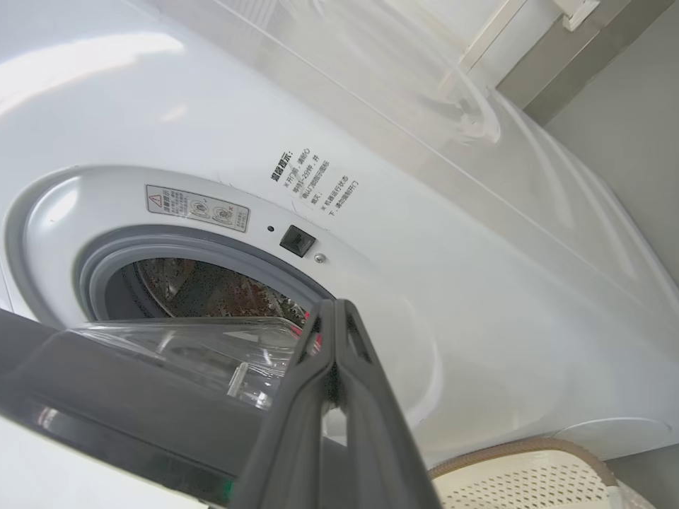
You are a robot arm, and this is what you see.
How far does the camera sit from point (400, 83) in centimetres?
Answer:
22.1 centimetres
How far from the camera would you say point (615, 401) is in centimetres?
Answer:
28.6 centimetres
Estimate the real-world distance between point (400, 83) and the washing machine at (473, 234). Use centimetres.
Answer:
10.6 centimetres
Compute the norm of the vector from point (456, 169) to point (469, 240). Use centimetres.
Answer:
4.4 centimetres
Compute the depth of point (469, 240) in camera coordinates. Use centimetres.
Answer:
21.5 centimetres
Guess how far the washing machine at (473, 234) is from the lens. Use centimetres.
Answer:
21.2 centimetres
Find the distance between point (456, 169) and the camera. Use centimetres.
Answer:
20.1 centimetres
